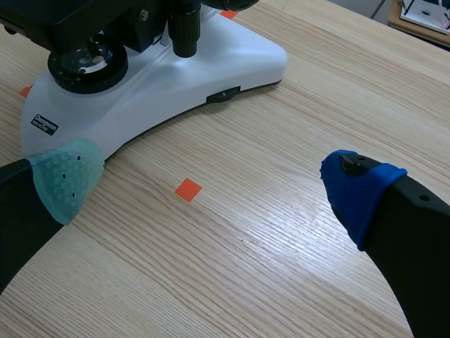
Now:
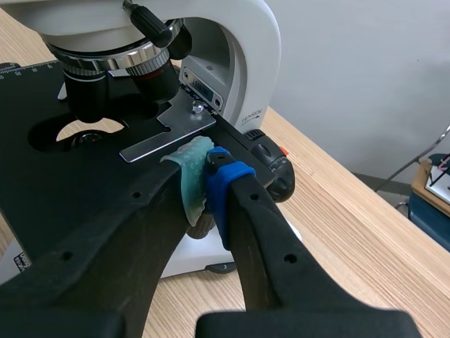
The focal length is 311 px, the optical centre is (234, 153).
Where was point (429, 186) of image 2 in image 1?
[403, 15]
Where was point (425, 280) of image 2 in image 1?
[406, 69]
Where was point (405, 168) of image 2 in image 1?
[379, 8]
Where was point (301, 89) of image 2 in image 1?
out of view
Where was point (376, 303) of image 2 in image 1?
[366, 95]
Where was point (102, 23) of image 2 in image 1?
out of view
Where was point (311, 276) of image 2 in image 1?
on the gripper
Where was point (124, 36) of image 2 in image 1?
out of view
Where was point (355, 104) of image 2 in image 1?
out of view
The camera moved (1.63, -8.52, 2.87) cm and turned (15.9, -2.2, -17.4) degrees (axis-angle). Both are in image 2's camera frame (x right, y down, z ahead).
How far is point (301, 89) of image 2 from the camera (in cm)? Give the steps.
In image 1: out of view, so can't triangulate
Estimated depth ≈ 127.9 cm
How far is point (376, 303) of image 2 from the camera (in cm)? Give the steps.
In image 1: (366, 95)
Lens distortion: small
Corrected for the turn = (366, 95) rotated by (-15.9, 2.2, 17.4) degrees = (379, 225)
Shift in y = 225 - 303 = -78 px
Pixels from centre = 225 - 153 = 72 px
Depth = (focal length × move down - pixels from centre × move ahead) / shift = (311 × (-8.52) - 72 × 2.87) / (-78) = (-2649.72 - 206.64) / (-78) = -2856.36 / (-78) = 36.6 cm
